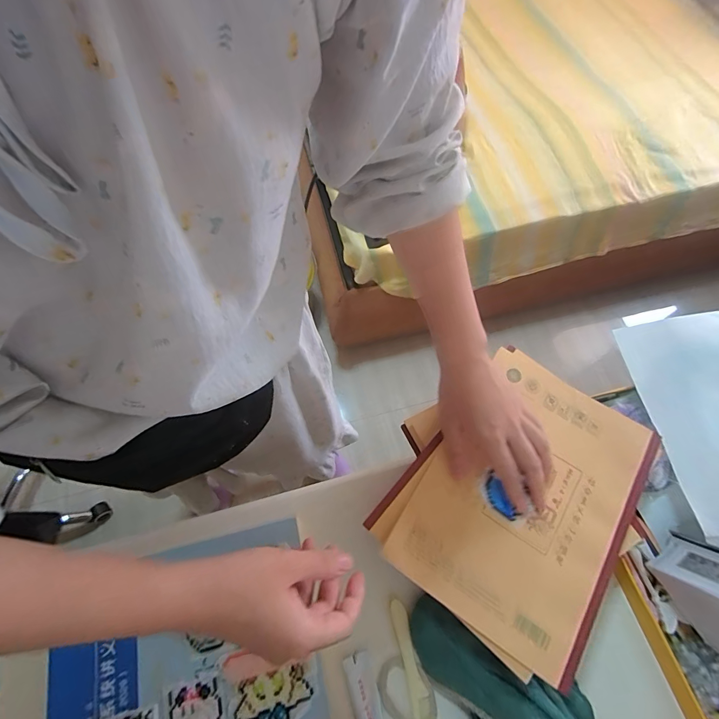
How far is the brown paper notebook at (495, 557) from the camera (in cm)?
38.6
